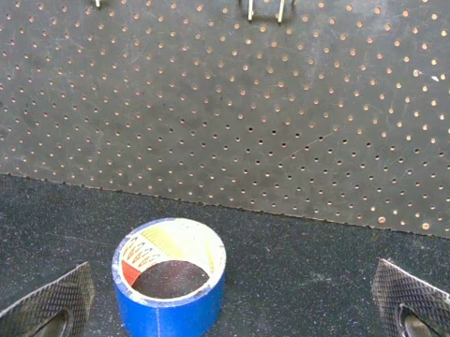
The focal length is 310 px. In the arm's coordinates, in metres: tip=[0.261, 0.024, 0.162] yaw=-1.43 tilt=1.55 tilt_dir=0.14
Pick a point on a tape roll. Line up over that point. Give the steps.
Tape roll: at (171, 275)
Going straight down, the gripper lands: below the picture
Error right in the picture ≈ -0.049 m
Error up in the picture ≈ 0.131 m
Picture right, in the arm's axes = (cos(yaw), sin(yaw)) = (cos(-1.43), sin(-1.43)) = (0.140, -0.990)
Picture up, in the arm's axes = (-sin(yaw), cos(yaw)) = (0.990, 0.140)
Move = error right * picture right + error up * picture up = -0.049 * (0.140, -0.990) + 0.131 * (0.990, 0.140) = (0.123, 0.067) m
Goal = tip + move = (0.261, 0.024) + (0.123, 0.067) = (0.384, 0.091) m
Distance to move = sqrt(0.123^2 + 0.067^2) = 0.140 m
Lined up before the move (within 0.02 m)? 0.140 >= 0.02, so no
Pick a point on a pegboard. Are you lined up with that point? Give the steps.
Pegboard: at (312, 111)
Going straight down, the gripper lands: below the picture
Error right in the picture ≈ 0.083 m
Error up in the picture ≈ 0.251 m
Picture right, in the arm's axes = (cos(yaw), sin(yaw)) = (cos(-1.43), sin(-1.43)) = (0.140, -0.990)
Picture up, in the arm's axes = (-sin(yaw), cos(yaw)) = (0.990, 0.140)
Move = error right * picture right + error up * picture up = 0.083 * (0.140, -0.990) + 0.251 * (0.990, 0.140) = (0.260, -0.047) m
Goal = tip + move = (0.261, 0.024) + (0.260, -0.047) = (0.521, -0.023) m
Distance to move = sqrt(0.260^2 + (-0.047)^2) = 0.264 m
Lined up (within 0.02 m)? 0.264 >= 0.02, so no
